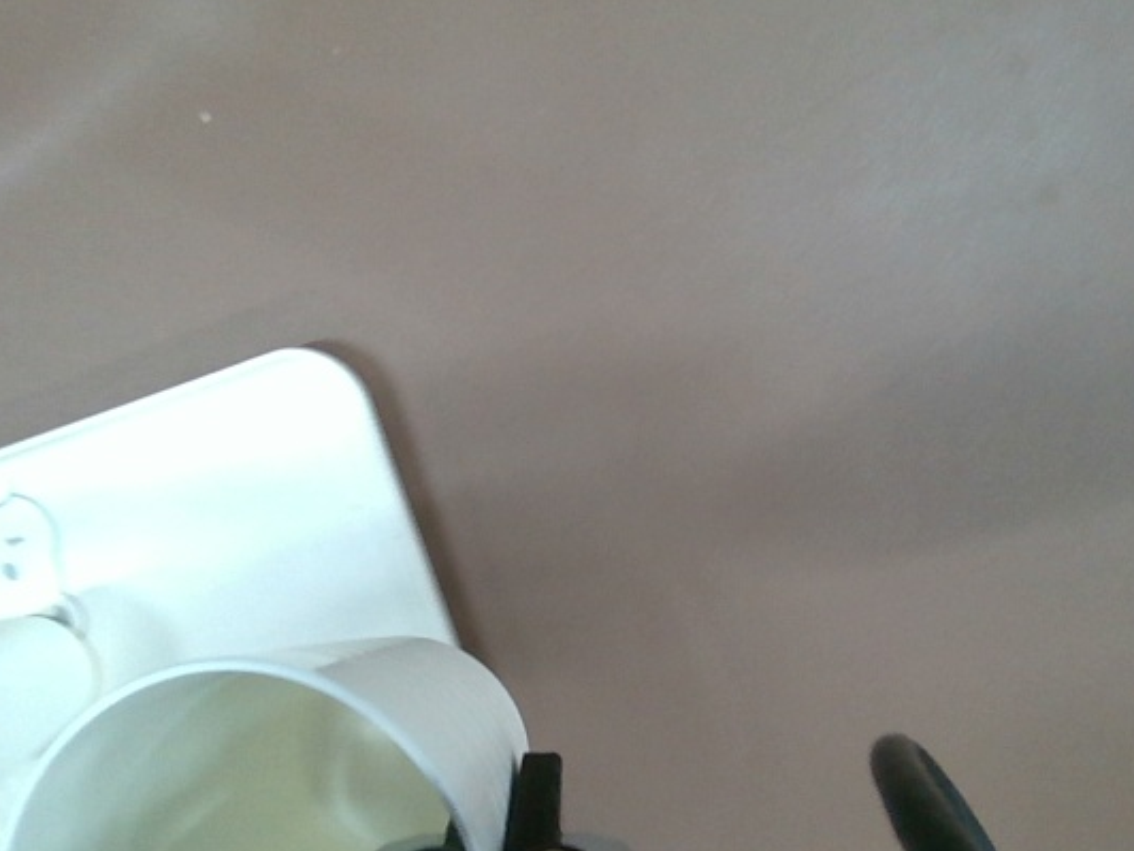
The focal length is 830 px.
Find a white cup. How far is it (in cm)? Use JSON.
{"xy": [222, 771], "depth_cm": 16.9}
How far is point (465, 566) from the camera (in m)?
0.371
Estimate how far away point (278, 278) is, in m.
0.355
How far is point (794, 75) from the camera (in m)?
0.304
